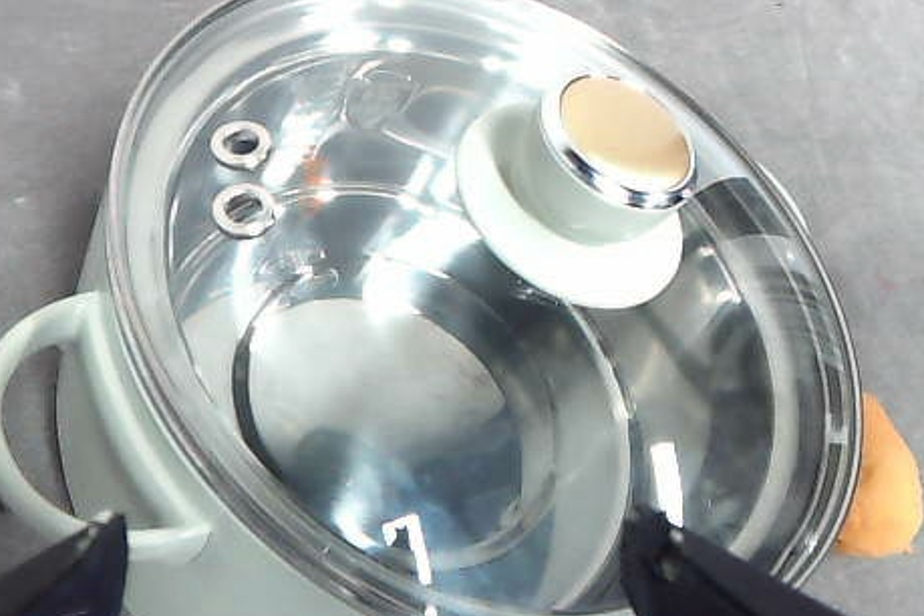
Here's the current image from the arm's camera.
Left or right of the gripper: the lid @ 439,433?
Right, that's it.
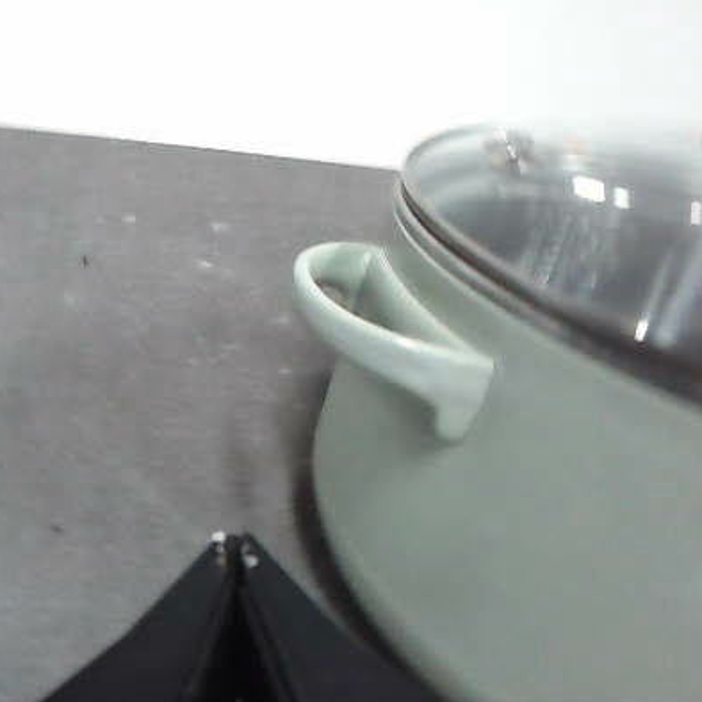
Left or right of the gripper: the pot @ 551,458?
Right, that's it.
